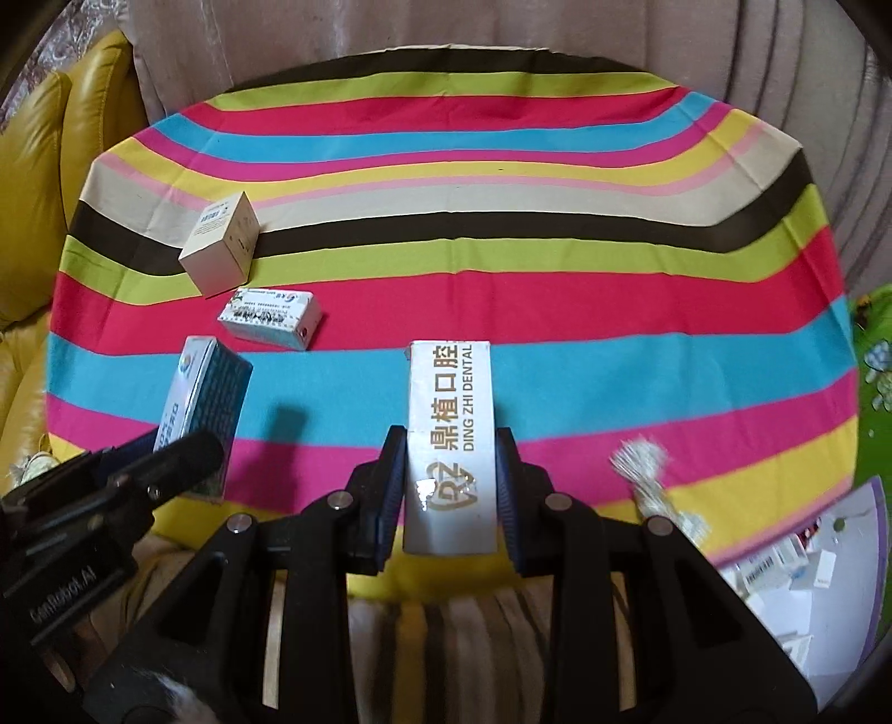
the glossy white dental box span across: 28 millimetres
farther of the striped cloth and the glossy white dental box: The striped cloth
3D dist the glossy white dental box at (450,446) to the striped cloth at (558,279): 178 millimetres
